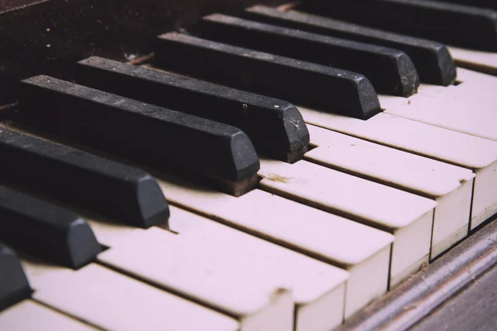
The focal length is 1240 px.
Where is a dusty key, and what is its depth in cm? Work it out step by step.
Location: (142, 132)
Opposite edges: (21, 94), (258, 169)
Span in the image = √((258 − 21)² + (169 − 94)²) = 249 px
Physical span ≈ 8.0 cm
Depth = focal length × physical span ÷ span in the image = 1240 × 8.0 ÷ 249 = 39.8 cm
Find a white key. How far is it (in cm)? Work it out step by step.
Location: (298, 233)
Opposite edges: (159, 180), (388, 270)
Span in the image = √((388 − 159)² + (270 − 180)²) = 246 px
Physical span ≈ 7.0 cm
Depth = focal length × physical span ÷ span in the image = 1240 × 7.0 ÷ 246 = 35.3 cm
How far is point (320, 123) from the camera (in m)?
0.433
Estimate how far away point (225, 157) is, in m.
0.380
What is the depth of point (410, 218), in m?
0.361
